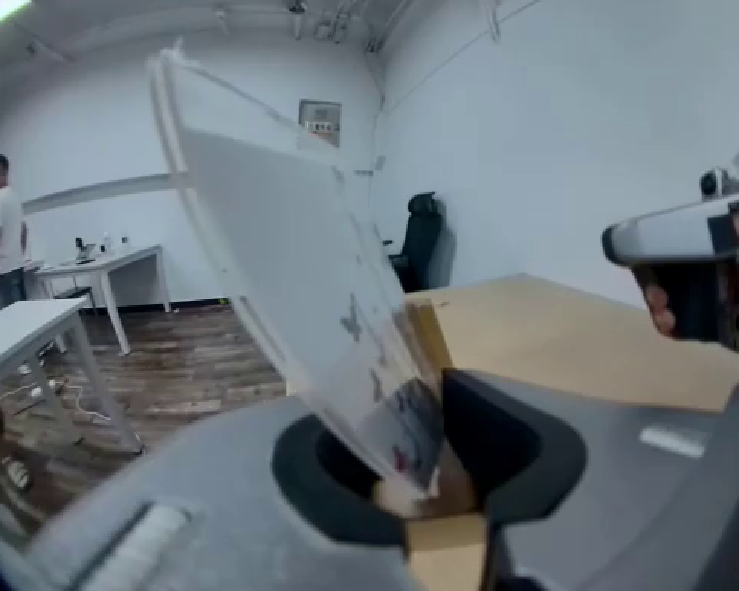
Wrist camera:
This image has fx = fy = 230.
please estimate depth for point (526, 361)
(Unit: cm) Roughly 40.1 cm.
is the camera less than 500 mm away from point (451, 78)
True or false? false
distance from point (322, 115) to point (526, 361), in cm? Best guess: 273.8 cm.
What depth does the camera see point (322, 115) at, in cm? Point (322, 115) sits about 202.1 cm away.
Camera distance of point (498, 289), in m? Estimated at 0.772 m.
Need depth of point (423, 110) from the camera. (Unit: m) 1.404 m from the camera.
